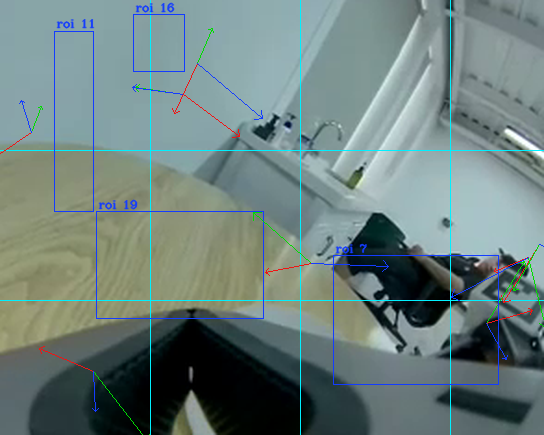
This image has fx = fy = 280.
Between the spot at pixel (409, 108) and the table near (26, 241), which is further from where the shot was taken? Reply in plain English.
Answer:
Ranking the table near (26, 241) and the spot at pixel (409, 108) by depth, the farther comes out as the spot at pixel (409, 108).
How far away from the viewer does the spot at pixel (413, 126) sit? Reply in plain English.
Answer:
The depth of the spot at pixel (413, 126) is 399.8 cm.
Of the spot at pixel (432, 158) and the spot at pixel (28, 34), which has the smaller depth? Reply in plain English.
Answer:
In this photo, of the spot at pixel (432, 158) and the spot at pixel (28, 34), the one closer to the camera is the spot at pixel (28, 34).
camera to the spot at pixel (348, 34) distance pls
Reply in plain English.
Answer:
From the lens, the spot at pixel (348, 34) is about 151.8 cm away.
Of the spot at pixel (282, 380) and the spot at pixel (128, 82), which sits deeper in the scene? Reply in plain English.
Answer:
Depth comparison of the spot at pixel (282, 380) and the spot at pixel (128, 82): the farther is the spot at pixel (128, 82).
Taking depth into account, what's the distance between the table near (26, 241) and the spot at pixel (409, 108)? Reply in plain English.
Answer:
The Euclidean distance from the table near (26, 241) to the spot at pixel (409, 108) measures 406.6 cm.
